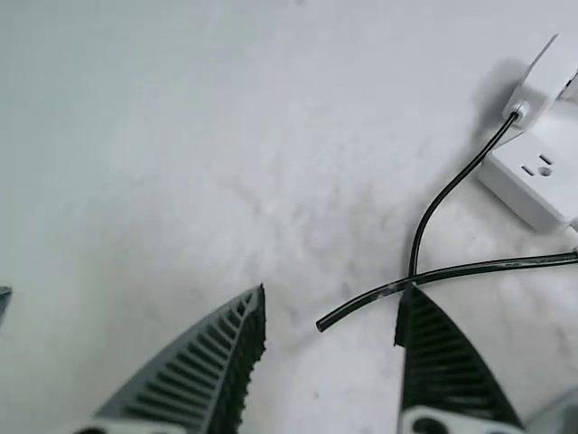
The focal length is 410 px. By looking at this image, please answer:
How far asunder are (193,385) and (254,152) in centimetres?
17.9

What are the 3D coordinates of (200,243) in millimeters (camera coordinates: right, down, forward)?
(-49, 15, 222)

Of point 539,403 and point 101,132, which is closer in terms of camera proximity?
point 539,403

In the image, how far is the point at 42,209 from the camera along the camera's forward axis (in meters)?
0.248

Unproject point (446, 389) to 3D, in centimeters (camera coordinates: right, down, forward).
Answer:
(3.2, 3.5, 8.3)

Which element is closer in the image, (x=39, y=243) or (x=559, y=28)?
(x=39, y=243)

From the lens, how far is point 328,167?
23.5cm

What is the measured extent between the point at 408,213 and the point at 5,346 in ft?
0.717

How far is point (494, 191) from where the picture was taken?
211 millimetres

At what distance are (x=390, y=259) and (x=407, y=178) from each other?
4.9 centimetres

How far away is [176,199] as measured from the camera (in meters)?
0.239

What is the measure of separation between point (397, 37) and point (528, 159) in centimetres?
13.0

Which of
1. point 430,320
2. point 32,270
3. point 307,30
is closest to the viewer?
point 430,320

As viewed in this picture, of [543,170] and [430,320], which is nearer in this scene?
[430,320]

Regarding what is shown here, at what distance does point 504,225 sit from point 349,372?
0.347ft

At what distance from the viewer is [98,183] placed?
9.90 inches

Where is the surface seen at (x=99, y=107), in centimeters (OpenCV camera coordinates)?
(-13.2, -7.6, 28.5)

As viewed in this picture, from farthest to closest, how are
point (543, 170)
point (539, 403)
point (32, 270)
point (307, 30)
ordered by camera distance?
1. point (307, 30)
2. point (32, 270)
3. point (543, 170)
4. point (539, 403)

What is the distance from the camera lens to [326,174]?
0.765ft

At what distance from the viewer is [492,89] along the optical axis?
247 millimetres

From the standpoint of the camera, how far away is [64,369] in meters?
0.199

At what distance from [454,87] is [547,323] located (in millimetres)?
146

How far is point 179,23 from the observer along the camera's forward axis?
1.048 feet
